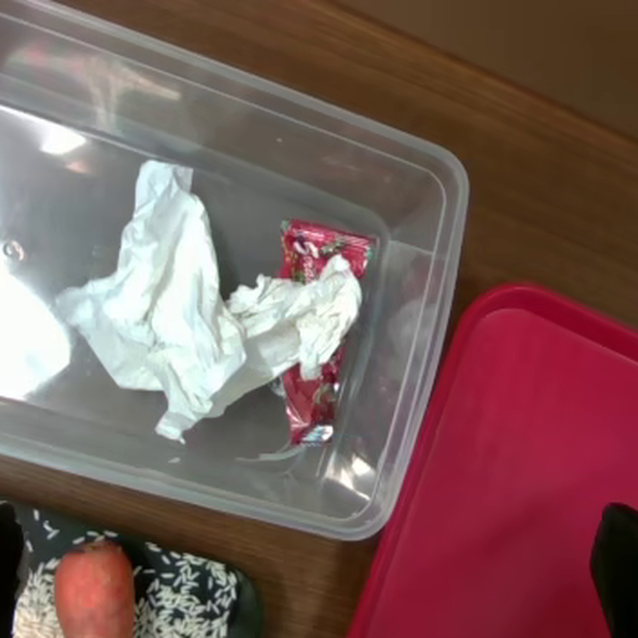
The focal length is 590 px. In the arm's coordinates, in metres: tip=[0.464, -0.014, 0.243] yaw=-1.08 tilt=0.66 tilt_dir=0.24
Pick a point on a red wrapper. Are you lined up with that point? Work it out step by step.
Red wrapper: at (315, 243)
Where the gripper would land, going straight down: (229, 461)
Gap right in the picture ≈ 0.045 m
Gap up in the picture ≈ 0.127 m
Picture right, in the arm's axes = (cos(yaw), sin(yaw)) = (cos(-1.08), sin(-1.08)) = (0.471, -0.882)
Picture up, in the arm's axes = (-sin(yaw), cos(yaw)) = (0.882, 0.471)
Move = gap right × picture right + gap up × picture up = 0.045 × (0.471, -0.882) + 0.127 × (0.882, 0.471) = (0.133, 0.020) m
New position = tip + move = (0.464, -0.014) + (0.133, 0.020) = (0.597, 0.006) m
Length of the move = √(0.133² + 0.020²) = 0.134 m
Lined up (within 0.02 m)? 0.134 ≥ 0.02, so no
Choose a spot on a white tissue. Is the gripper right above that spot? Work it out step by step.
White tissue: at (190, 346)
Where the gripper would land, going straight down: (229, 461)
Gap right in the picture ≈ -0.023 m
Gap up in the picture ≈ 0.060 m
Picture right, in the arm's axes = (cos(yaw), sin(yaw)) = (cos(-1.08), sin(-1.08)) = (0.471, -0.882)
Picture up, in the arm's axes = (-sin(yaw), cos(yaw)) = (0.882, 0.471)
Move = gap right × picture right + gap up × picture up = -0.023 × (0.471, -0.882) + 0.060 × (0.882, 0.471) = (0.042, 0.049) m
New position = tip + move = (0.464, -0.014) + (0.042, 0.049) = (0.506, 0.035) m
Length of the move = √(0.042² + 0.049²) = 0.065 m
Lined up (within 0.02 m)? 0.065 ≥ 0.02, so no
